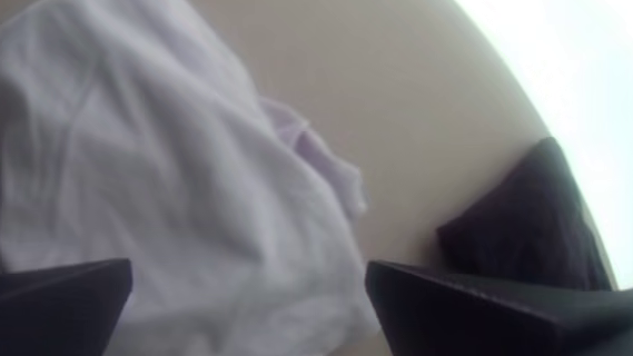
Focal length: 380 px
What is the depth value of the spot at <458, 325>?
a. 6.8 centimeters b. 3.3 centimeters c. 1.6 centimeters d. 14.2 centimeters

a

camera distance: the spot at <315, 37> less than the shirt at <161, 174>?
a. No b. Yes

a

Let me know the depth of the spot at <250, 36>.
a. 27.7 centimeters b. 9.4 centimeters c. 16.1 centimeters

a

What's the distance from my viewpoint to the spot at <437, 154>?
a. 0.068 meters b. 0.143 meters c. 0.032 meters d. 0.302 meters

d

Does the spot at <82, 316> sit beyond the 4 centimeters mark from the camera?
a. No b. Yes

b

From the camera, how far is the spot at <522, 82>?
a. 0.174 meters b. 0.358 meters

b

